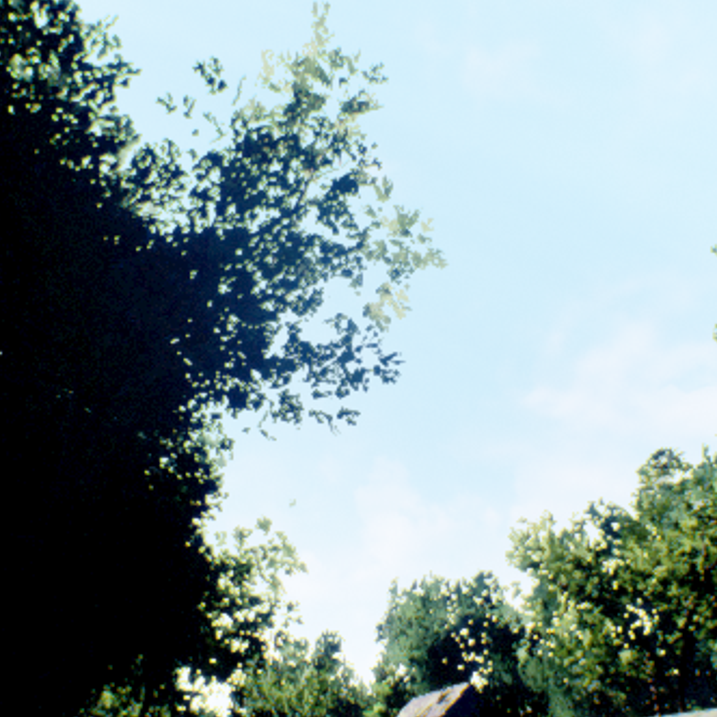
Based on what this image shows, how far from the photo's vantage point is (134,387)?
17.2m

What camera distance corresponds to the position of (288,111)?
17749 mm

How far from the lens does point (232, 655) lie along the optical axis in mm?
57731

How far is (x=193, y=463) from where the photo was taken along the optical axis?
35684 millimetres

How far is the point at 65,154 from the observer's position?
66.3 ft

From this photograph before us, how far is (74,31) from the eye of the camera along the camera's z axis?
23.6 meters

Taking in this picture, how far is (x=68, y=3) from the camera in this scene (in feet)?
73.1

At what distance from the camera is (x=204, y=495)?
3637 centimetres
